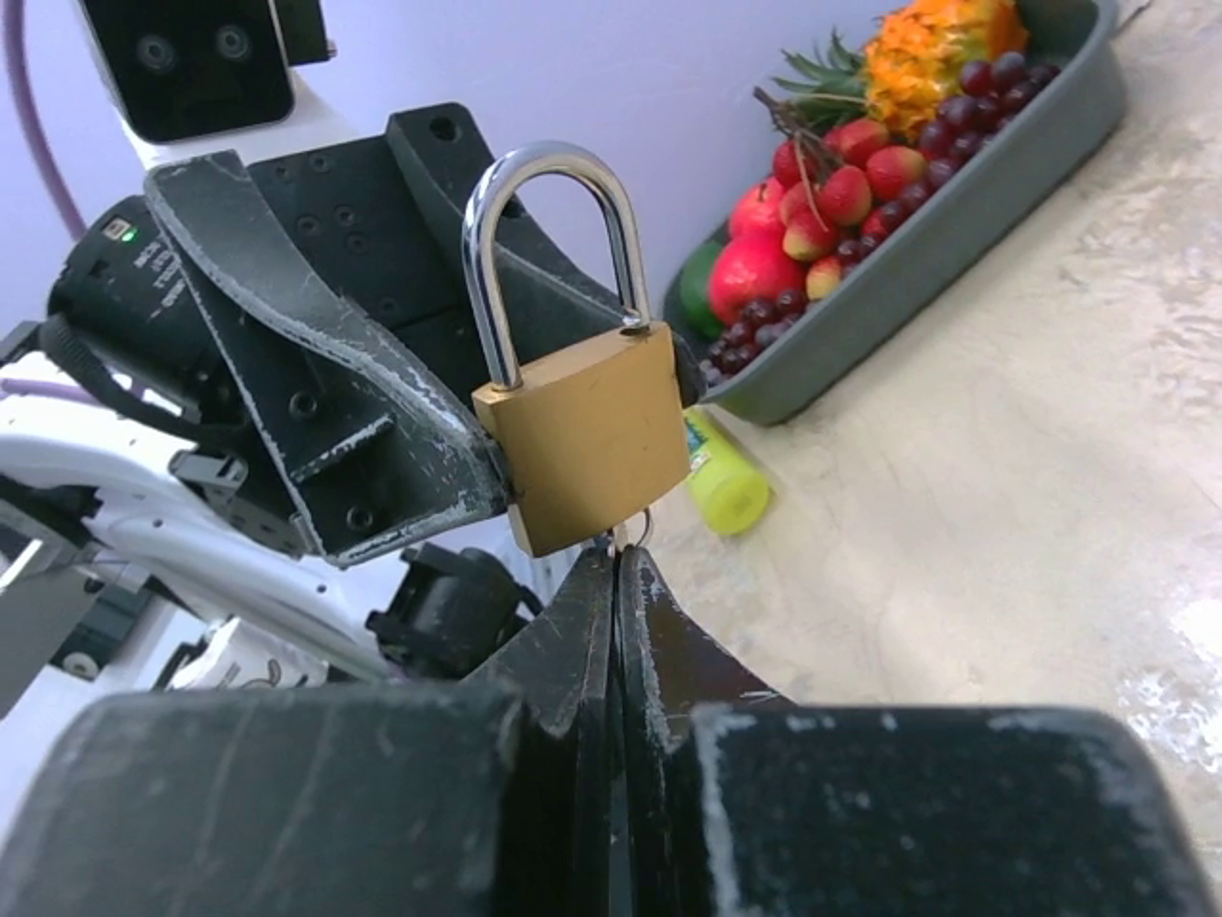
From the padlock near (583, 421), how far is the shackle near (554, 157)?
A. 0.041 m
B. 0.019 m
A. 0.041 m
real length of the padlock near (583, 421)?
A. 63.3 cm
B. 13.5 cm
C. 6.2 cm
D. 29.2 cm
C. 6.2 cm
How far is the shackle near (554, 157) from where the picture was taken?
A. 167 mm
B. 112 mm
B. 112 mm
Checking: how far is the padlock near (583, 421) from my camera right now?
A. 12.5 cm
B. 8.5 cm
A. 12.5 cm
